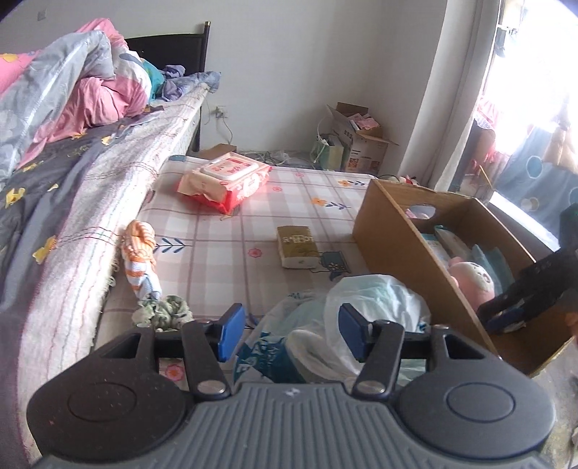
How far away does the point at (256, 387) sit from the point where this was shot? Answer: 60 mm
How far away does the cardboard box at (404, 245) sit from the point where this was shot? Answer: 340 mm
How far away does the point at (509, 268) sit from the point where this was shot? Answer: 399 mm
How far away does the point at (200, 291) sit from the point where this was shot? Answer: 341 mm
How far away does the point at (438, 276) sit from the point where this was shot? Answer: 275 mm
